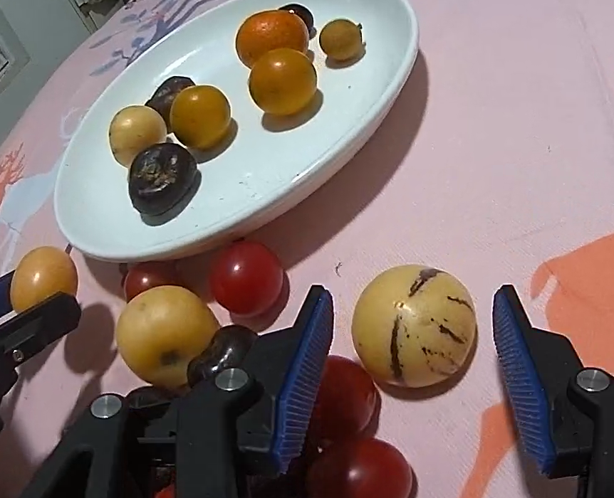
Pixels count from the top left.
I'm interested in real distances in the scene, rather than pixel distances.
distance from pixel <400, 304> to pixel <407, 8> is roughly 17.8 cm
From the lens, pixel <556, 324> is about 13.1 cm away.
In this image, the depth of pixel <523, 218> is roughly 15.8 cm.
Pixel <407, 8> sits 21.6 cm from the camera.
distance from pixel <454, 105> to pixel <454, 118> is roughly 1.0 cm
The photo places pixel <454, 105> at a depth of 20.8 cm.
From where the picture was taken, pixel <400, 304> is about 12.8 cm away.
